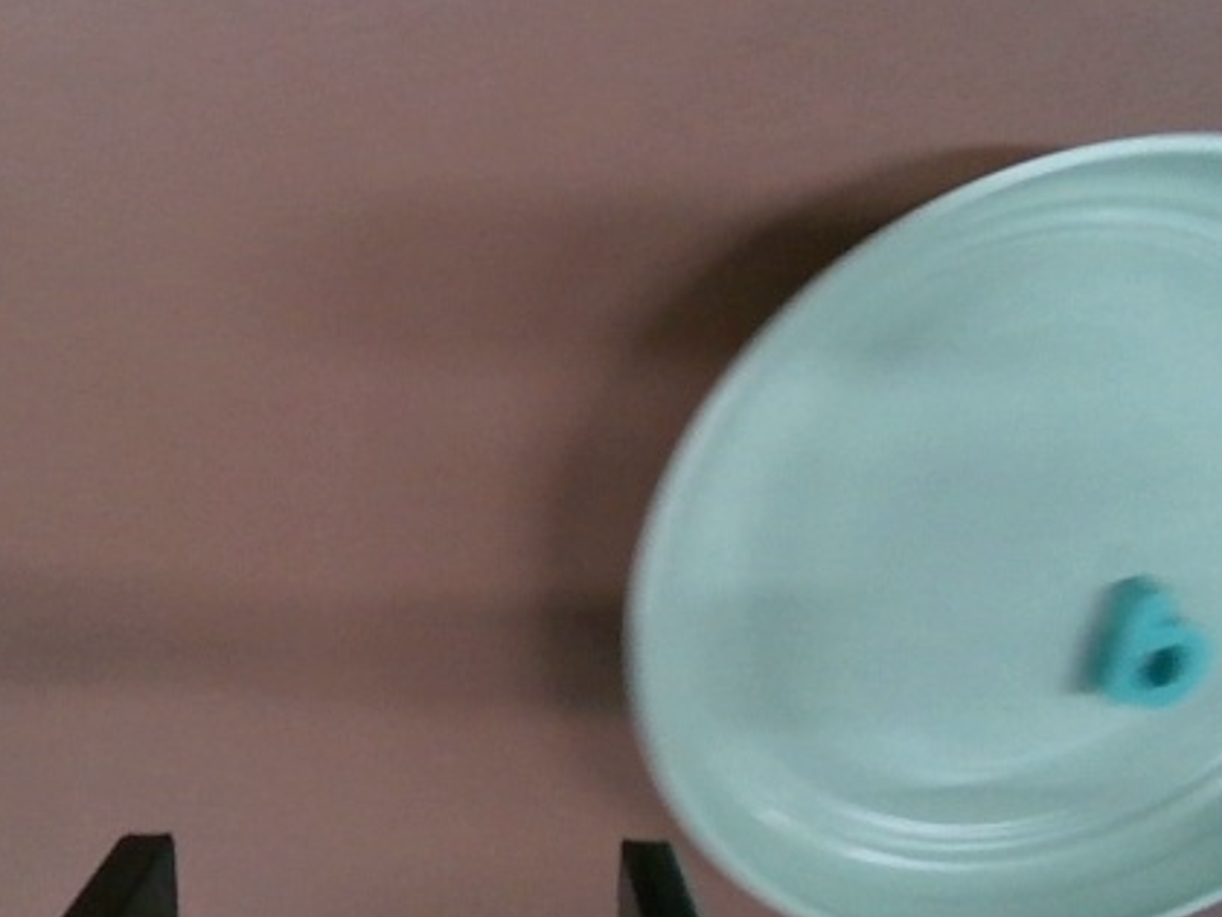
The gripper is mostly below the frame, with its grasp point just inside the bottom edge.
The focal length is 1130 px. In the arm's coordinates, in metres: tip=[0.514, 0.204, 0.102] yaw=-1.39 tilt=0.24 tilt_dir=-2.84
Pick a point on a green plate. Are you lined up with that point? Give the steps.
Green plate: at (938, 449)
Spot straight below the gripper: (413, 576)
Error right in the image ≈ 0.118 m
Error up in the image ≈ 0.030 m
Image right, in the arm's axes = (cos(yaw), sin(yaw)) = (cos(-1.39), sin(-1.39)) = (0.180, -0.984)
Image up, in the arm's axes = (-sin(yaw), cos(yaw)) = (0.984, 0.180)
Move = error right × image right + error up × image up = 0.118 × (0.180, -0.984) + 0.030 × (0.984, 0.180) = (0.051, -0.111) m
Target = tip + move = (0.514, 0.204) + (0.051, -0.111) = (0.565, 0.093) m
Distance to move = √(0.051² + (-0.111)²) = 0.122 m
Lined up (within 0.02 m)? 0.122 ≥ 0.02, so no
